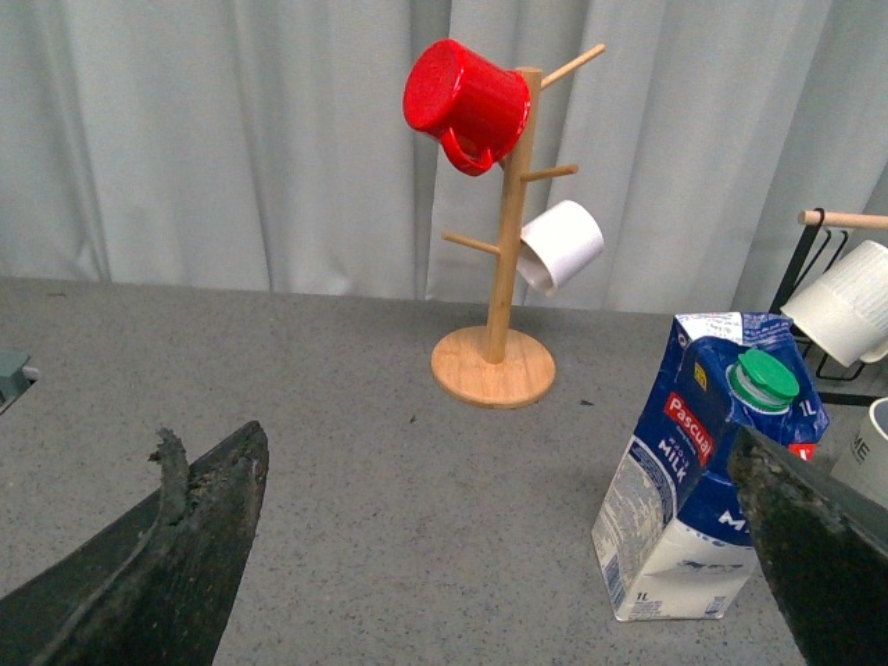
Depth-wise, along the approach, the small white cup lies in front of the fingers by 0.395m.
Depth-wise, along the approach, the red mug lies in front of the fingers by 0.328m.
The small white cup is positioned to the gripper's right.
